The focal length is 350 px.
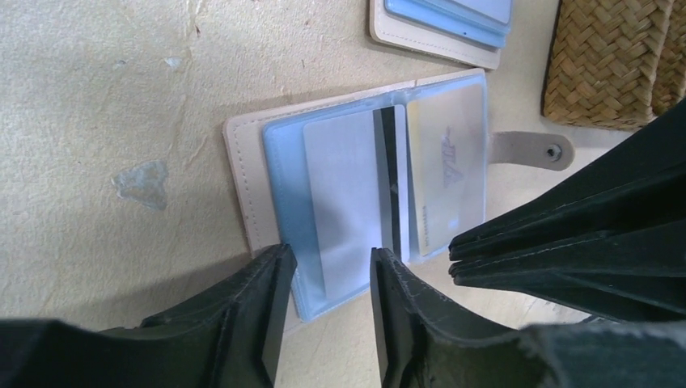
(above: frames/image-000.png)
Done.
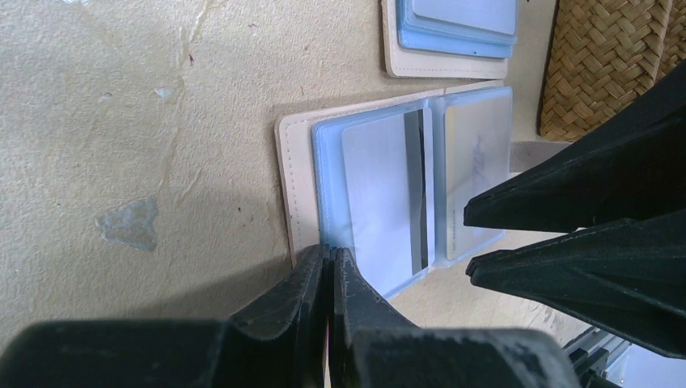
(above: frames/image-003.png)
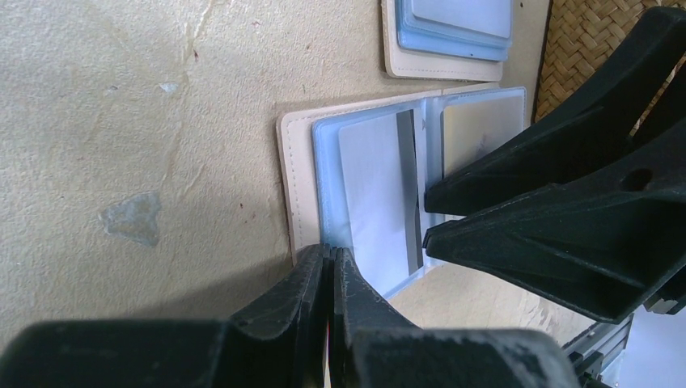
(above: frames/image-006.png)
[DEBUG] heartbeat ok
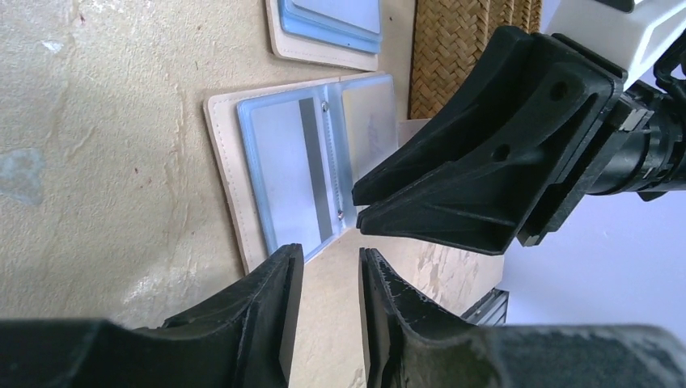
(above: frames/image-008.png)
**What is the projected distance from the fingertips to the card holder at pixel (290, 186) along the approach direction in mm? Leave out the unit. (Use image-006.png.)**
12

